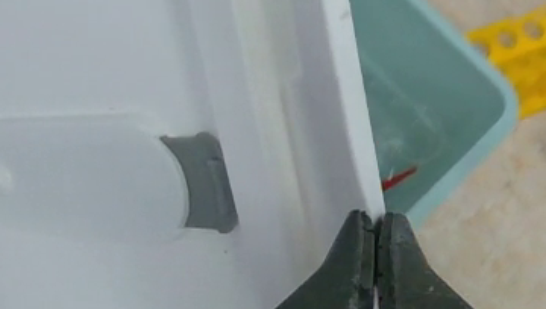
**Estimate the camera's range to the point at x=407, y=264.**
10.5 cm

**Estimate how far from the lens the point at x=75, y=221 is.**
20.7 cm

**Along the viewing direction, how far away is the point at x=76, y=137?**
19.6 cm

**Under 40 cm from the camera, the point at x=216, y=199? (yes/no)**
yes

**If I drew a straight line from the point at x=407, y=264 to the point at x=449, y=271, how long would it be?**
51.2 cm

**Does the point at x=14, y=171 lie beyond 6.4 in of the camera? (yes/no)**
yes

